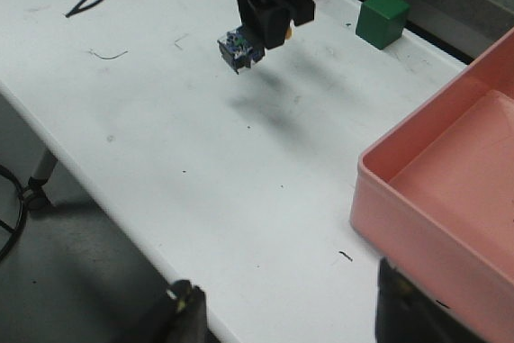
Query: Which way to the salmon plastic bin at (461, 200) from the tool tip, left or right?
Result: right
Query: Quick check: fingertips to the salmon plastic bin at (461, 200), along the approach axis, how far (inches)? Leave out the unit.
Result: 13.8
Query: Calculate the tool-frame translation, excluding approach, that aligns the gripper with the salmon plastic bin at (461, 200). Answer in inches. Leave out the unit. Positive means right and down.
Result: [7.5, 4.4]
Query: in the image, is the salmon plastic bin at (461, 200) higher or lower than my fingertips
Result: higher
